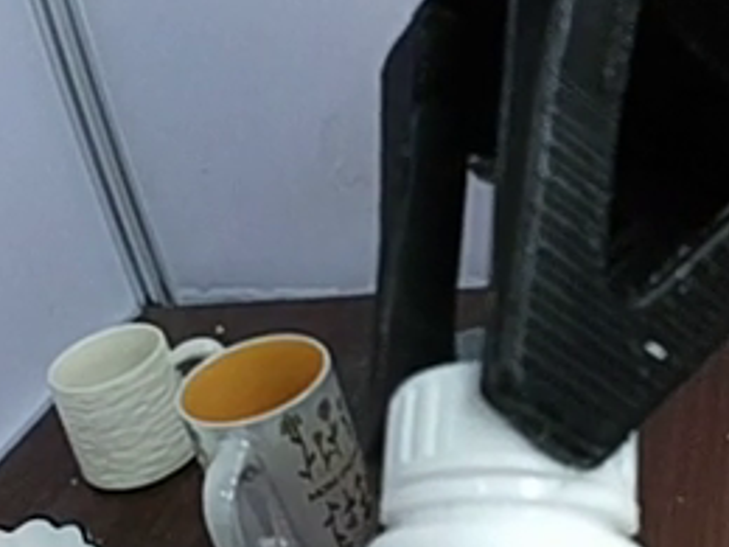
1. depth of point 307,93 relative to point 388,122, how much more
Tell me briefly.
The distance from the camera to point 307,93 exceeds that to point 388,122 by 69 centimeters.
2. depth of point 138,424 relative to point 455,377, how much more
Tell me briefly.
The distance from the camera to point 138,424 exceeds that to point 455,377 by 53 centimeters.
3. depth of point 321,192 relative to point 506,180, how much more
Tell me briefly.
The distance from the camera to point 321,192 exceeds that to point 506,180 by 78 centimeters.
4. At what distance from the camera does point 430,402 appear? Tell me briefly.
The z-distance from the camera to point 430,402 is 10 centimeters.
